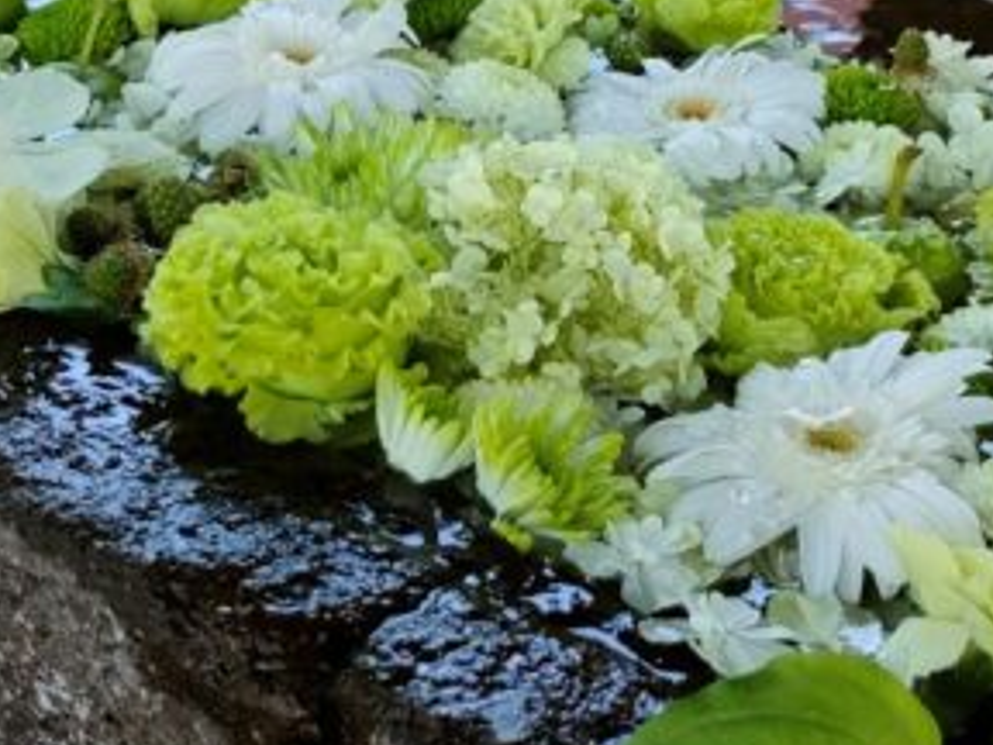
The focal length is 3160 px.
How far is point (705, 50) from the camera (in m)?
0.941
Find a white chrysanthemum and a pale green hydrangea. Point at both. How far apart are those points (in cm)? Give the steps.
White chrysanthemum: pixel (829, 460), depth ≈ 72.7 cm
Pale green hydrangea: pixel (577, 267), depth ≈ 76.7 cm
Offset across the image ≈ 7.1 cm
Depth offset = 76.7 - 72.7 = 4.0 cm
Distance = √(offset across the image² + depth offset²) = √(7.1² + 4.0²) = 8.1 cm
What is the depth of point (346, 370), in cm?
75.4
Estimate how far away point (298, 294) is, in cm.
75.2
